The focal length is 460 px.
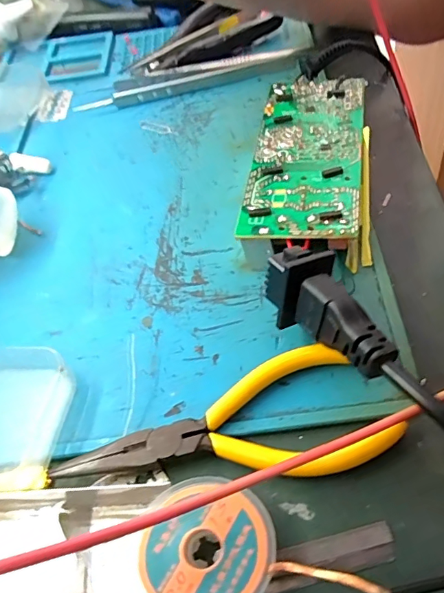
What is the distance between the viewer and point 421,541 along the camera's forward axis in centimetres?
13.7

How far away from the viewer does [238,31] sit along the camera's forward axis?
38.5 centimetres

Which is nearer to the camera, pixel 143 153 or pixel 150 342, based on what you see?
pixel 150 342

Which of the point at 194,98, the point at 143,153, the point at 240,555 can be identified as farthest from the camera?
the point at 194,98

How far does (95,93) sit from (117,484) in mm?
293

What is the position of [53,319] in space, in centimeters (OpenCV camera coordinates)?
(-7.8, 1.4, 23.5)

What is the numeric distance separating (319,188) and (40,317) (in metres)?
0.148

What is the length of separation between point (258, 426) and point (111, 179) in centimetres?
19.3

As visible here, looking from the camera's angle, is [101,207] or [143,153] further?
[143,153]

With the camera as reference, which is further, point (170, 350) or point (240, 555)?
point (170, 350)

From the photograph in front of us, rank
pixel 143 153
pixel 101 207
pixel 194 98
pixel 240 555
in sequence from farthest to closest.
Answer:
pixel 194 98, pixel 143 153, pixel 101 207, pixel 240 555

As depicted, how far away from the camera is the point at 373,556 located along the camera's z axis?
136 millimetres

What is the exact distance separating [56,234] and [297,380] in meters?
0.165

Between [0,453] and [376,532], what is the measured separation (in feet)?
0.490

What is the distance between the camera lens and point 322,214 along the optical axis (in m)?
0.212

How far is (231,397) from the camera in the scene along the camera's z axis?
0.178 m

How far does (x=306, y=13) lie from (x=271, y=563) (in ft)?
1.146

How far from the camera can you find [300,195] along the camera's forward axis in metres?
0.226

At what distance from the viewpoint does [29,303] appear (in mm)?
248

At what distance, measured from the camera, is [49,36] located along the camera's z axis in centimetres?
44.0

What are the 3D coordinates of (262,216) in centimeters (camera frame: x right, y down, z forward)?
(2.1, -3.5, 22.1)

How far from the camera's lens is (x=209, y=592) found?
132mm

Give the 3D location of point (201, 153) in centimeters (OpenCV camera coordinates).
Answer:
(-0.9, -8.4, 30.6)
